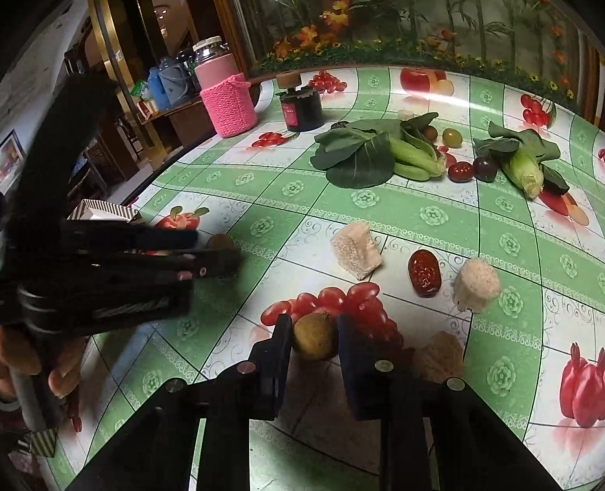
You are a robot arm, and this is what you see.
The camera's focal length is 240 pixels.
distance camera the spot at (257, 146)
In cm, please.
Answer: 31.6 centimeters
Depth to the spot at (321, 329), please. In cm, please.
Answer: 10.8 centimeters
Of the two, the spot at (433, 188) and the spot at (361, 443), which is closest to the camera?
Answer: The spot at (361, 443)
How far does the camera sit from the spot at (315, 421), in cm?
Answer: 9.6 centimeters
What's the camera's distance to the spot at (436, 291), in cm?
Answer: 11.8 centimeters
